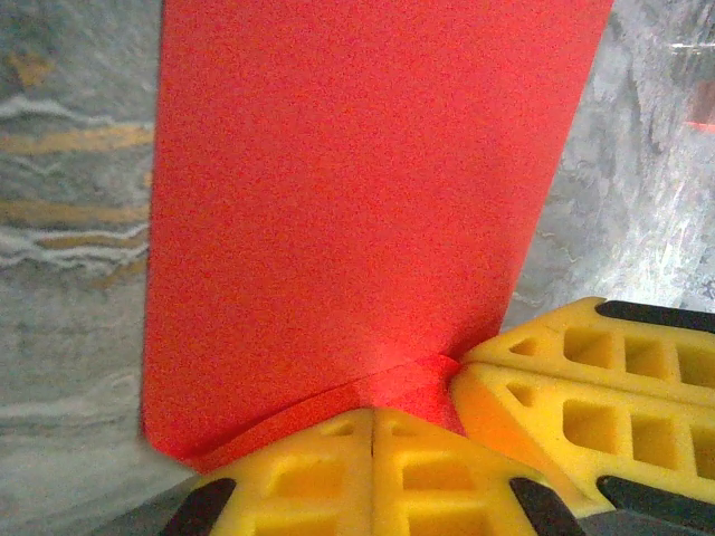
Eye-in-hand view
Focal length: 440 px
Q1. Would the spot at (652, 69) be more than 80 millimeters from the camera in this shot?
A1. Yes.

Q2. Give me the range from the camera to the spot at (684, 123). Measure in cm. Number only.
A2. 20.2

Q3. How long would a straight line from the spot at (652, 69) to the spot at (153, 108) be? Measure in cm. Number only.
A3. 16.3

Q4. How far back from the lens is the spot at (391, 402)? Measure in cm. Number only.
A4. 9.4

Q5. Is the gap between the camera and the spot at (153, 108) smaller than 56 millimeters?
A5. Yes.

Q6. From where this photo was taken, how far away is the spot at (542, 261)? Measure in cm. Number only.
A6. 13.5

